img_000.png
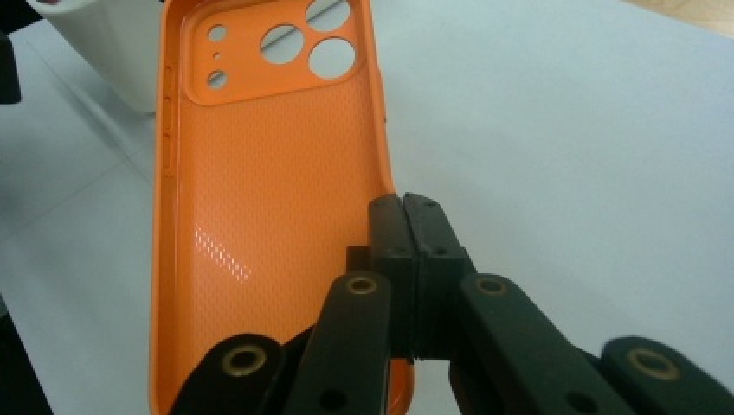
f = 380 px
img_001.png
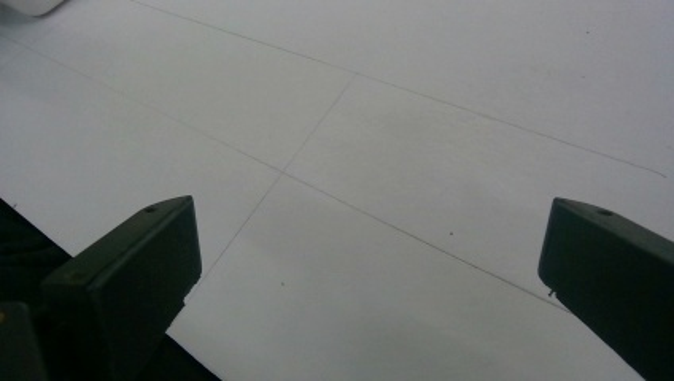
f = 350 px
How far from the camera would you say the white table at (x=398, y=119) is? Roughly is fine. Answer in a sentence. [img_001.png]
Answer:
Along the camera's viewing axis, the white table at (x=398, y=119) is 0.22m out.
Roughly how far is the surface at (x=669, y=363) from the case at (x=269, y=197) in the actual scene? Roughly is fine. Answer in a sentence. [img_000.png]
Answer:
The actual distance between the surface at (x=669, y=363) and the case at (x=269, y=197) is close to 0.09m.
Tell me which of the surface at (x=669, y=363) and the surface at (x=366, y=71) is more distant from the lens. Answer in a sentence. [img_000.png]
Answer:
Of the surface at (x=669, y=363) and the surface at (x=366, y=71), the camera is farther from the surface at (x=366, y=71).
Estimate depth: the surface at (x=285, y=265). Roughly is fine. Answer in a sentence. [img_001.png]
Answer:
The camera is separated from the surface at (x=285, y=265) by 0.19m.
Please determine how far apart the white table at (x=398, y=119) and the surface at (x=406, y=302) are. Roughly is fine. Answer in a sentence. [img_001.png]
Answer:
The distance of the white table at (x=398, y=119) from the surface at (x=406, y=302) is about 0.11m.
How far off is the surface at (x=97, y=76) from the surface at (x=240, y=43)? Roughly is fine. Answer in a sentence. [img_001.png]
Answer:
In the real scene, the surface at (x=240, y=43) and the surface at (x=97, y=76) are separated by 0.13m, point to point.
